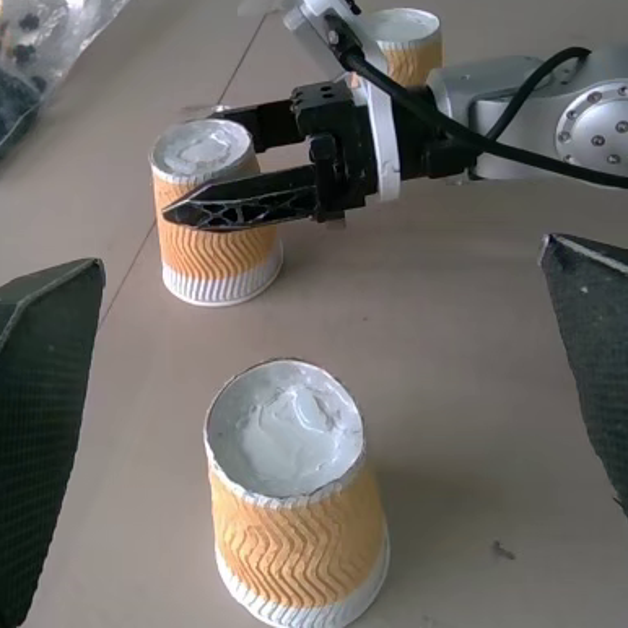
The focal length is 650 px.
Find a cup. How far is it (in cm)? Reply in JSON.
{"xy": [298, 513], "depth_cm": 19.2}
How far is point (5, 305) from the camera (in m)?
0.074
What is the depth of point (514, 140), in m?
0.289
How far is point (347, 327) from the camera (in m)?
0.336
